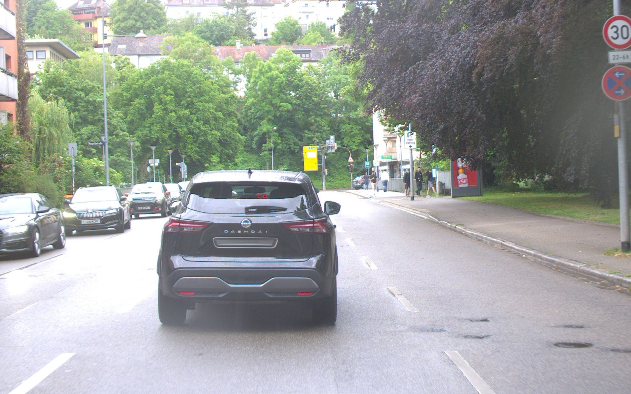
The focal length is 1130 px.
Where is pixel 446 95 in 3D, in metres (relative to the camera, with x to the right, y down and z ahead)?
(4.23, -3.09, 35.67)

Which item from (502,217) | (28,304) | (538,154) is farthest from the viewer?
(538,154)

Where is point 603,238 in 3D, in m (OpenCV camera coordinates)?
(6.08, 0.96, 23.59)

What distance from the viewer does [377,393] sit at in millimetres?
8071

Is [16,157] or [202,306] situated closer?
[202,306]

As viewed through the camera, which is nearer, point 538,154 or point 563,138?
point 563,138

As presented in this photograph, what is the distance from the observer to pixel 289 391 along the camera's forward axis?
8207 millimetres

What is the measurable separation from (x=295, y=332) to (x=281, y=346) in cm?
46

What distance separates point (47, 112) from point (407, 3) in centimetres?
3103

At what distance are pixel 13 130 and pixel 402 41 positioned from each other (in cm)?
1613

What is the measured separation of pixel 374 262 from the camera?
20.3 m

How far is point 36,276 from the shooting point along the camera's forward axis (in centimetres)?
1889

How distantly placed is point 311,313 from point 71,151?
59031mm

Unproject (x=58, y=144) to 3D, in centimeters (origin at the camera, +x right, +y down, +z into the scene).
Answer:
(-1522, -289, 6707)

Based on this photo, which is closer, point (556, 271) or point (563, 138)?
point (556, 271)

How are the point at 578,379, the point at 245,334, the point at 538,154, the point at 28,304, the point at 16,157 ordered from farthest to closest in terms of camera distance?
1. the point at 538,154
2. the point at 16,157
3. the point at 28,304
4. the point at 245,334
5. the point at 578,379

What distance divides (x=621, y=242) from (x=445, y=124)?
1930 cm

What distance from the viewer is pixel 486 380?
8.46 m

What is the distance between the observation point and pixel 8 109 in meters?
50.6

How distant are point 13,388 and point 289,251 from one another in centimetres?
313

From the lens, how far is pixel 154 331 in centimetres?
1115

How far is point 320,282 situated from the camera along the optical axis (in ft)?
34.7

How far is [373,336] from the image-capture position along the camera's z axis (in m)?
10.9
